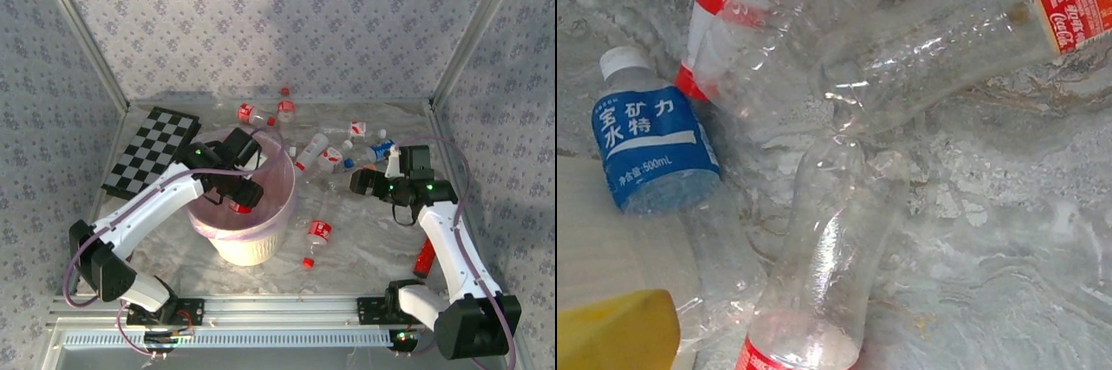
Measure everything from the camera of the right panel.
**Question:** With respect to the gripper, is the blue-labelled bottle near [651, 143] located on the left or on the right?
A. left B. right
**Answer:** A

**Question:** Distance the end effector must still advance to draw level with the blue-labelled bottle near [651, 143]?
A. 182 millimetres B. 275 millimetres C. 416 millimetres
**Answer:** A

